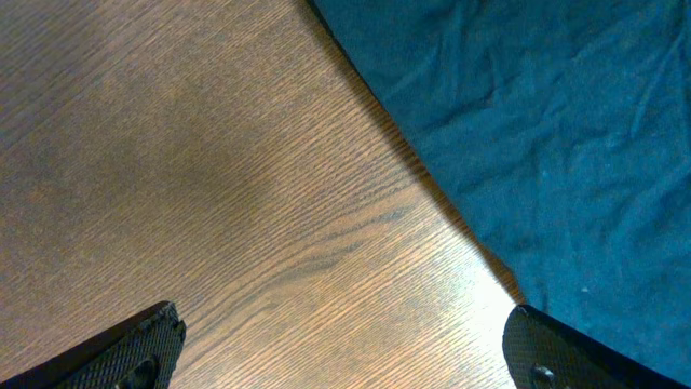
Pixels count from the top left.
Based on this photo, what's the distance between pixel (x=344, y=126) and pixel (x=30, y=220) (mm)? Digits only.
202

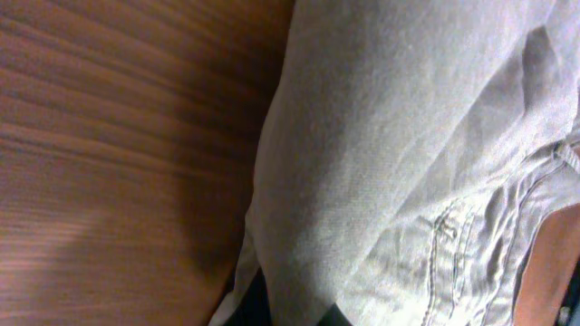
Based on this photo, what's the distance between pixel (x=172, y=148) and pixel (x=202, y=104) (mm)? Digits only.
18

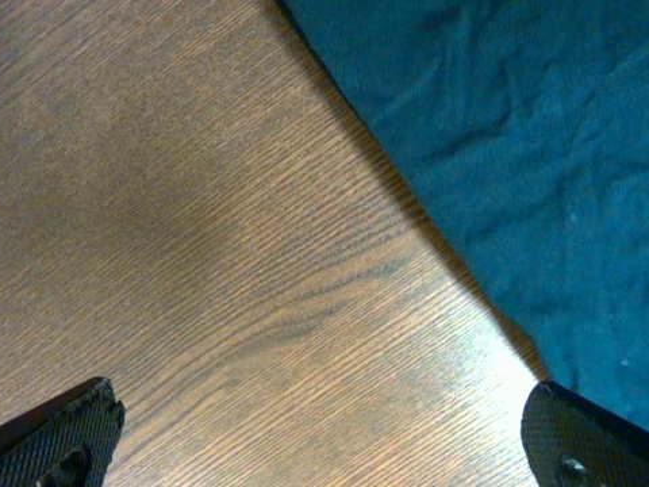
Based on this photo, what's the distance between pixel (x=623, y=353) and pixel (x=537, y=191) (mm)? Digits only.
85

